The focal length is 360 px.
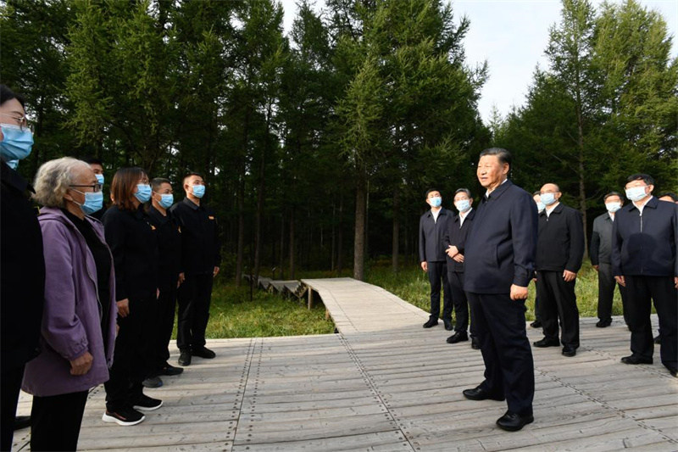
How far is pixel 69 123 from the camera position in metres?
10.6

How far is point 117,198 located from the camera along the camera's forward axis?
3.12 metres

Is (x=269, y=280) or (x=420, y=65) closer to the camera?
(x=420, y=65)

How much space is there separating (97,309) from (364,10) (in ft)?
46.1

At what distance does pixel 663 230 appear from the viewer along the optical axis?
402 centimetres

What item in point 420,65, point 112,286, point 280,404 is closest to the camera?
point 112,286

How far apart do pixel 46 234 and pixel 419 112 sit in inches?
518

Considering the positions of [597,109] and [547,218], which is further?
[597,109]

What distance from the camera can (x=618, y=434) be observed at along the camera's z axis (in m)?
2.52

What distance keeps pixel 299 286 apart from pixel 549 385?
9.65 metres

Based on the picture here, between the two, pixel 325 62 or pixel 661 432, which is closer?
pixel 661 432

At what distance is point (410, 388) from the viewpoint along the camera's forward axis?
11.1ft

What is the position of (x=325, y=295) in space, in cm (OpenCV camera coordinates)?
(-36, 178, 923)

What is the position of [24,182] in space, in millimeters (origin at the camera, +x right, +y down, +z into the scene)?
(-1351, -185, 1550)

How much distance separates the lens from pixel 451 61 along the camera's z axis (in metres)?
14.7

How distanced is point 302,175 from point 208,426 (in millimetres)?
13479

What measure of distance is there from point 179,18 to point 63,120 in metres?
5.91

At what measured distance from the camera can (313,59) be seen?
15977 mm

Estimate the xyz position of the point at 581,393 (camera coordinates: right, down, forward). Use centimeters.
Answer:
(217, 150, 323)

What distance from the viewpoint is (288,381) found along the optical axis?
3635 millimetres

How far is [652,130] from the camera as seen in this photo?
56.2ft

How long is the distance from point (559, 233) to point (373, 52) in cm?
1015

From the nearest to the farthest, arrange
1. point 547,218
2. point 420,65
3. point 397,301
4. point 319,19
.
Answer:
point 547,218 → point 397,301 → point 420,65 → point 319,19
